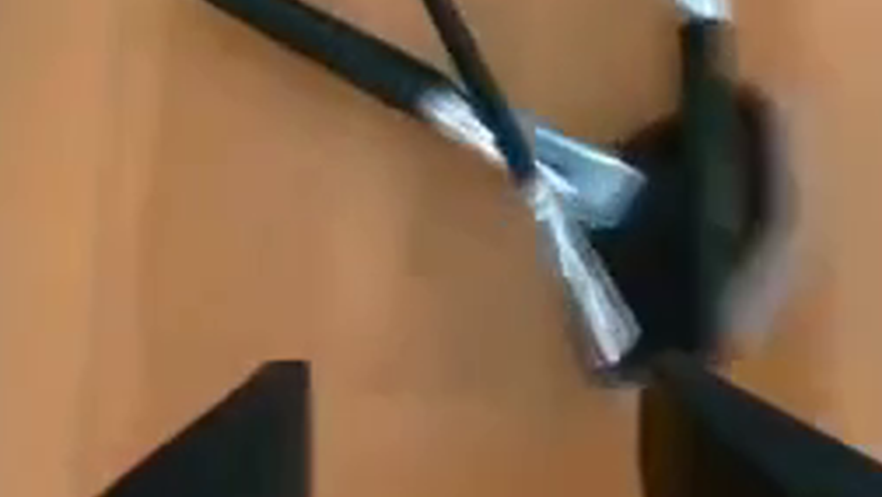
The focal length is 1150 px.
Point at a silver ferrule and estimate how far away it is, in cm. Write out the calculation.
Position in the image: (600, 316)
Edge pixels: (555, 192), (619, 366)
Span in the image = √((619 - 555)² + (366 - 192)²) = 185 px
True span ≈ 4.0 cm
Depth = focal length · true span / span in the image = 1150 · 4.0 / 185 = 24.9 cm
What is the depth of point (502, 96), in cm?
25.7
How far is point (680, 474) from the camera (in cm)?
9.5
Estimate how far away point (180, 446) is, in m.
0.08
